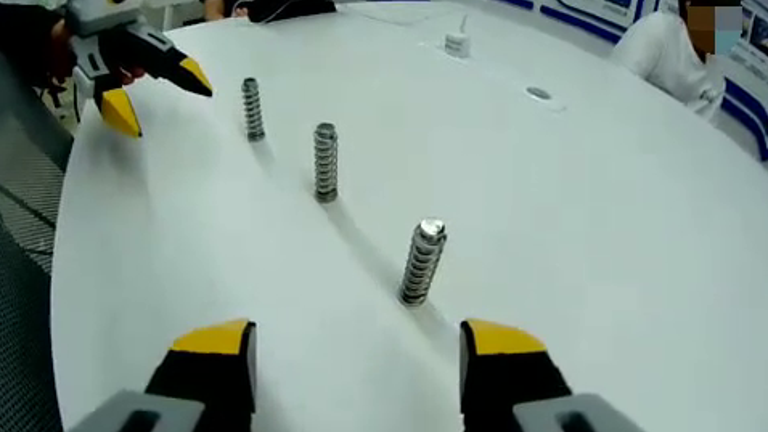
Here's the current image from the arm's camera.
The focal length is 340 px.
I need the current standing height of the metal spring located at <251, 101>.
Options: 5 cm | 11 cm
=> 5 cm
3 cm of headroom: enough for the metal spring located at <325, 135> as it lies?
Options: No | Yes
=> No
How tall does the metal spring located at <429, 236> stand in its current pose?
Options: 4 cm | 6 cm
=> 6 cm
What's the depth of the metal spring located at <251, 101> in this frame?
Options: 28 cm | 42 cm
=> 28 cm
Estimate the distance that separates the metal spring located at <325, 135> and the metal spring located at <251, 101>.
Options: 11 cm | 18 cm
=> 11 cm
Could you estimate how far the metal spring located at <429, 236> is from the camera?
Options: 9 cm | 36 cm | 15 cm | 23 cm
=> 15 cm
